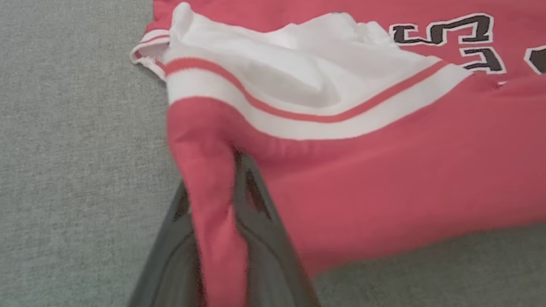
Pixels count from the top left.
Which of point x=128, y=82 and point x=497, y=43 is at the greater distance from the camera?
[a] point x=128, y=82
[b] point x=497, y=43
b

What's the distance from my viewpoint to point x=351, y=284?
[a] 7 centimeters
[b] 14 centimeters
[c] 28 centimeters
b

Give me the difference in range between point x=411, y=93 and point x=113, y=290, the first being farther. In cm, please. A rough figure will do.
5 centimeters

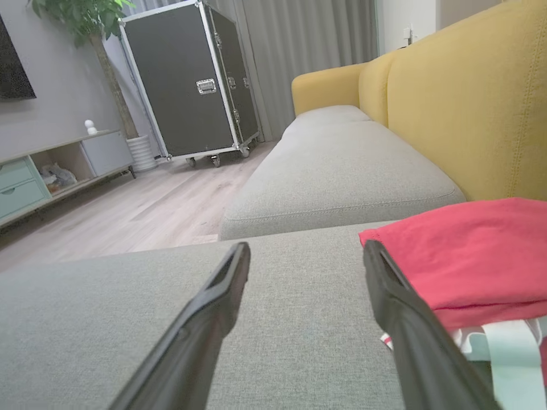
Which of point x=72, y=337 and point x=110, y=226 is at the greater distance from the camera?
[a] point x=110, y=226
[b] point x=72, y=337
a

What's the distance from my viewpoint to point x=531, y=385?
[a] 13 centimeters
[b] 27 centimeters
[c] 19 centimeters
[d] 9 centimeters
a

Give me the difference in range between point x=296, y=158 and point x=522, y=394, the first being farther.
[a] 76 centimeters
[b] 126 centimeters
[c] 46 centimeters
a

